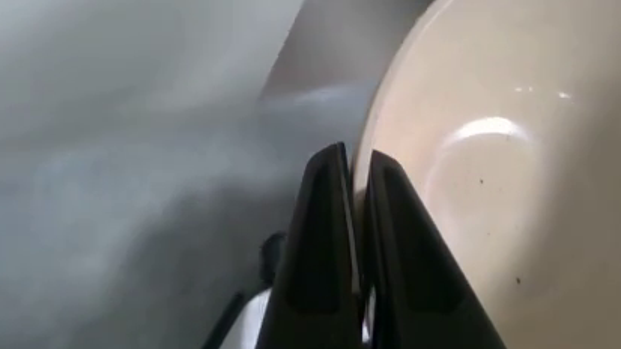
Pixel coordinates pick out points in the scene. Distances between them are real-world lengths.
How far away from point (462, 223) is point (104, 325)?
2.108 ft

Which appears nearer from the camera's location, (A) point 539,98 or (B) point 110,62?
(A) point 539,98

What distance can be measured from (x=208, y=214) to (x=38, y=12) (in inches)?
17.76

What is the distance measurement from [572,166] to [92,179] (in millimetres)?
645

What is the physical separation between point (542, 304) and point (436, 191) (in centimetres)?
5.4

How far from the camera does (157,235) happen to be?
2.312 ft

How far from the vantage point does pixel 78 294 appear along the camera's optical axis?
0.670 metres

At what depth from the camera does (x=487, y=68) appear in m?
0.158

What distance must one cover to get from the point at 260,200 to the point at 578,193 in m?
0.608

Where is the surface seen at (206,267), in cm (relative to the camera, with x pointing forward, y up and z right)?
(72.1, -13.6, -15.2)

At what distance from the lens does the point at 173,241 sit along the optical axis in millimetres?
711

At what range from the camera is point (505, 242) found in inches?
6.73

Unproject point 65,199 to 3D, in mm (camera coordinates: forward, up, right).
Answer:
(670, -34, -334)

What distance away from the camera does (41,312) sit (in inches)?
25.79

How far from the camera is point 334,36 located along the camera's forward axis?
0.600m

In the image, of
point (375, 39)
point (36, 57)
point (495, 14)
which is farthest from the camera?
point (375, 39)

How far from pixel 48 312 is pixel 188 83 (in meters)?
0.398

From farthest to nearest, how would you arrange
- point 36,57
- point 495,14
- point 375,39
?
point 375,39 > point 36,57 > point 495,14

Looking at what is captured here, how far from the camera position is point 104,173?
68.7cm

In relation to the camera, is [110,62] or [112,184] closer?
[110,62]

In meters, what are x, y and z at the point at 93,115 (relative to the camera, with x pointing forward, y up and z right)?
(0.519, 0.062, -0.227)

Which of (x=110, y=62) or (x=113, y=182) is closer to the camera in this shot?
(x=110, y=62)

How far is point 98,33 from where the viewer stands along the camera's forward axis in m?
0.354
